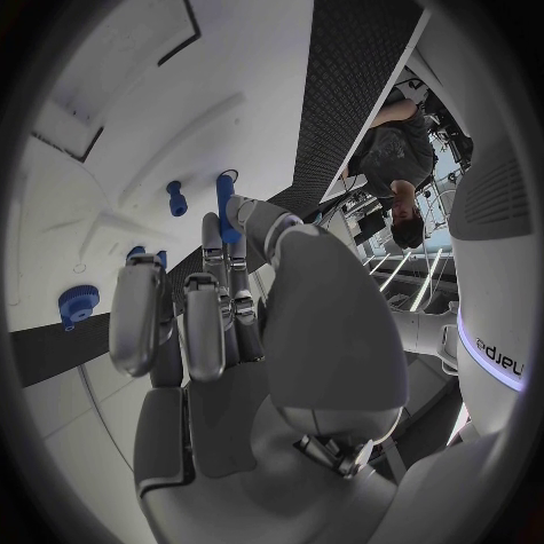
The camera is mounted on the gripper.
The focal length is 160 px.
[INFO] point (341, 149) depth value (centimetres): 21.7
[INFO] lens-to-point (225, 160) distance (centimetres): 11.7
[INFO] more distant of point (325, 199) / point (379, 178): point (379, 178)
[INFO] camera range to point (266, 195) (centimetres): 22.3
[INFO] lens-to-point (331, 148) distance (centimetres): 20.1
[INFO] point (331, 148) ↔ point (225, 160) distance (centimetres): 17.6
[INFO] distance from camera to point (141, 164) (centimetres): 6.9
